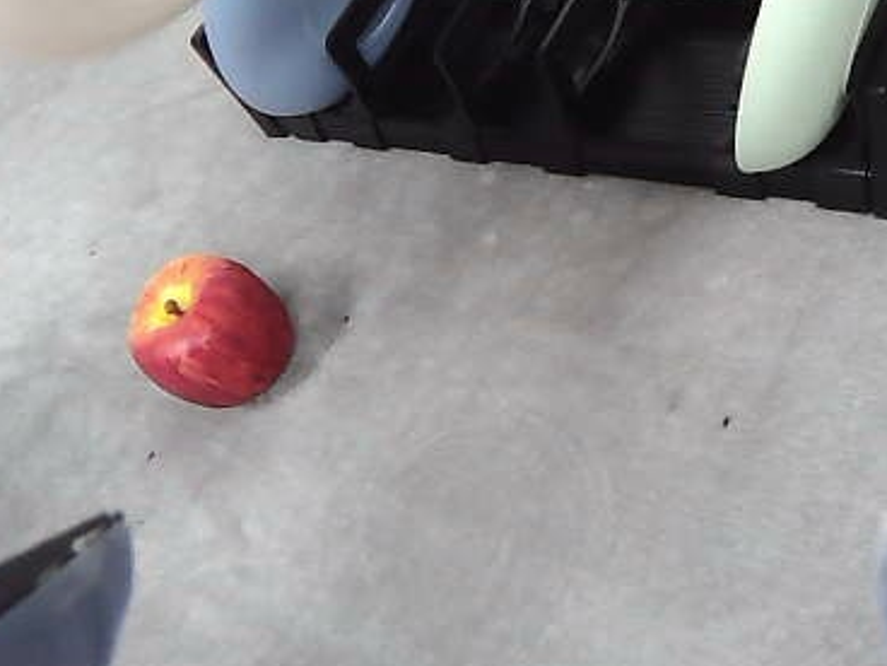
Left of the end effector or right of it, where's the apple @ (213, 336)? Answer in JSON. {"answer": "left"}
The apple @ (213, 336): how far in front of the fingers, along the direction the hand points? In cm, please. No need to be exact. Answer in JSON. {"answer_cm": 35}
